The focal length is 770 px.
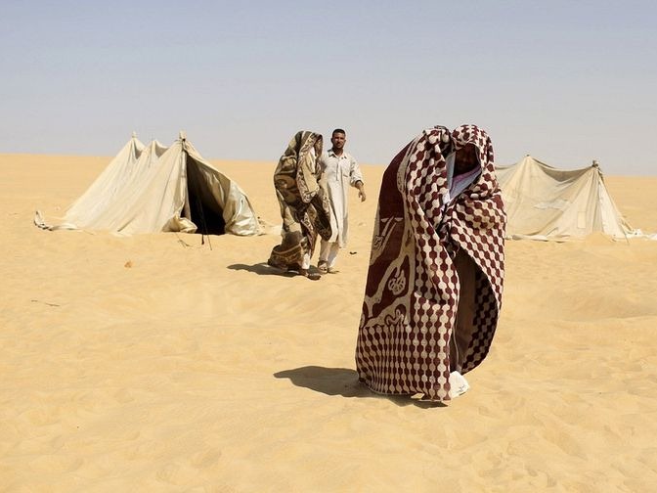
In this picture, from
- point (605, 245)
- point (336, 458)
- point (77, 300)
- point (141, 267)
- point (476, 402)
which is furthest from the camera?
point (605, 245)

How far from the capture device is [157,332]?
20.9ft

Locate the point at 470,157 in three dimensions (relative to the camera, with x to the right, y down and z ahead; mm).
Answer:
(811, -504, 4401)

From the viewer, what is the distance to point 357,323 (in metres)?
7.10

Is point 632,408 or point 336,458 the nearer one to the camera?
point 336,458

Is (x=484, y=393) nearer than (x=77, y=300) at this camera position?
Yes

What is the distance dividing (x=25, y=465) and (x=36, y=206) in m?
14.1

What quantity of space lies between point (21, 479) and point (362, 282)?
585 centimetres

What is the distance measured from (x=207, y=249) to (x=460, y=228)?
24.7ft

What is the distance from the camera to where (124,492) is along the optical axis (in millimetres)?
3360

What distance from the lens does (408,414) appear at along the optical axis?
4261 millimetres

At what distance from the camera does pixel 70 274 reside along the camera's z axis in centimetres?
926

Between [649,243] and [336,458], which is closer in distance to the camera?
[336,458]

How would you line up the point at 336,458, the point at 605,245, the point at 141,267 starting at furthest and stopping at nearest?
the point at 605,245 > the point at 141,267 > the point at 336,458

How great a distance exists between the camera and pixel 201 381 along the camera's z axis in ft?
16.6

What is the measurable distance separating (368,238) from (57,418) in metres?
10.3

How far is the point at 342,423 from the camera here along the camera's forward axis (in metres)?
4.03

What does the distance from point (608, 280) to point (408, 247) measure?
6.20 meters

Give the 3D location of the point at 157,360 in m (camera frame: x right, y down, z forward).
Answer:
(-1.24, 0.83, 5.55)

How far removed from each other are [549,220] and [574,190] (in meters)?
0.93

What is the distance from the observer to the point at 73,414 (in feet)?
14.4

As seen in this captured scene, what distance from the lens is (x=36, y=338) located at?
20.2 feet

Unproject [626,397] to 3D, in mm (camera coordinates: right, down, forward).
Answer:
(1843, 936, 4803)
